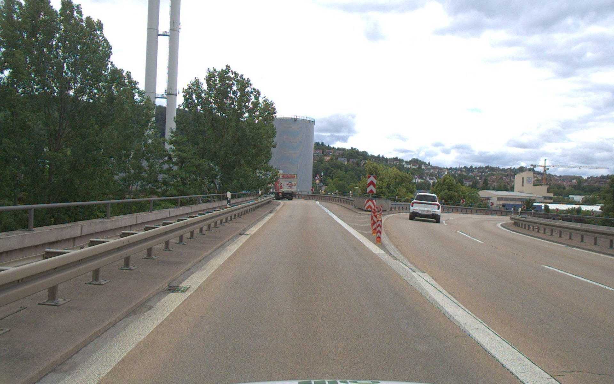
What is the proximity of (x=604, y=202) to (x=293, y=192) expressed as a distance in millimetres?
37727

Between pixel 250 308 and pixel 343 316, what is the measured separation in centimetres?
125

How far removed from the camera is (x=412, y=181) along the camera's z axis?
63885mm

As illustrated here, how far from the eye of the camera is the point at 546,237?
78.8 ft

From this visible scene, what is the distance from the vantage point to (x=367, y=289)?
8.05m

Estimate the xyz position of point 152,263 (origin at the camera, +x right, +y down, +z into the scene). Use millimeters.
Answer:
(-2926, 1303, 9486)

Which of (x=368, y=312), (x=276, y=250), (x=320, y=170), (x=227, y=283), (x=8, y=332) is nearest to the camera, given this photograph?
(x=8, y=332)

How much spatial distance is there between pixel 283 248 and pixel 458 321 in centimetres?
753

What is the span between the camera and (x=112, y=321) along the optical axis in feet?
18.4

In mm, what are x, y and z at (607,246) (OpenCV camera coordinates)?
(11005, 2047, 19230)

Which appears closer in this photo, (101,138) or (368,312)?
(368,312)

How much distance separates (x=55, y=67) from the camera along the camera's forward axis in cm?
4311

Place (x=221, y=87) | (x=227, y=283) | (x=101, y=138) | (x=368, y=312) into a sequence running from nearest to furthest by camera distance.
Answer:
(x=368, y=312) → (x=227, y=283) → (x=101, y=138) → (x=221, y=87)

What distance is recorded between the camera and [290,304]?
22.6ft

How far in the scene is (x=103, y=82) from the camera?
4552cm

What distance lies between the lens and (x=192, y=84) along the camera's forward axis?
44.9 meters

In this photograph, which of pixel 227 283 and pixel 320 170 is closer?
pixel 227 283

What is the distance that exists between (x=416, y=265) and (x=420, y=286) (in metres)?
2.31

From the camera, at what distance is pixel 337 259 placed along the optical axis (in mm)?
11478

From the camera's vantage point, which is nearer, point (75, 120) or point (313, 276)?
point (313, 276)

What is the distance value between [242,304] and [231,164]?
124ft

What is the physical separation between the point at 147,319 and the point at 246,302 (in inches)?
59.4

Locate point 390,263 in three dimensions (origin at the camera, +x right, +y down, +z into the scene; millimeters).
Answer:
(1645, 1493, 10832)
